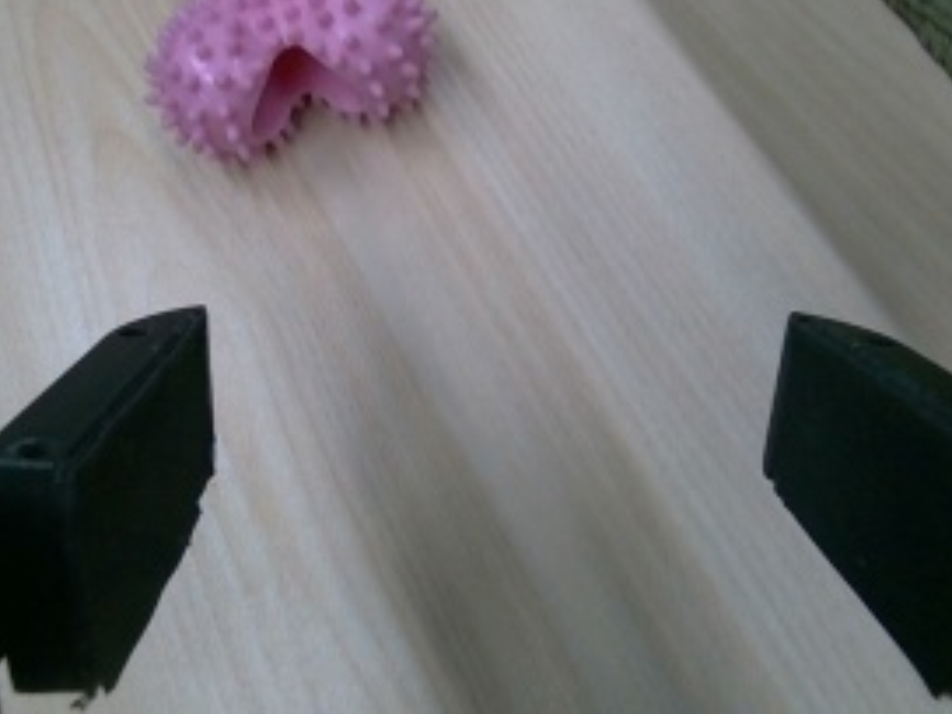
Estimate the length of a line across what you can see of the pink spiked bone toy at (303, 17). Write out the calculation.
Real size ≈ 5.0 cm
Edge pixels: (176, 17), (432, 17)
Size in the image = 432 - 176 = 256 px
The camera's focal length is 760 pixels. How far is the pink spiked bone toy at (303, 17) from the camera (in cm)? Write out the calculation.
Distance = focal length × real size / size in the image = 760 × 5.0 / 256 = 14.8 cm
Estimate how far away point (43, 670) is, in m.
0.067
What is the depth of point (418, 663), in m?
0.134
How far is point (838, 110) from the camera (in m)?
0.157
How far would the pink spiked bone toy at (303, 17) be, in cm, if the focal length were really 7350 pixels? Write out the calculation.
Distance = focal length × real size / size in the image = 7350 × 5.0 / 256 = 143.6 cm
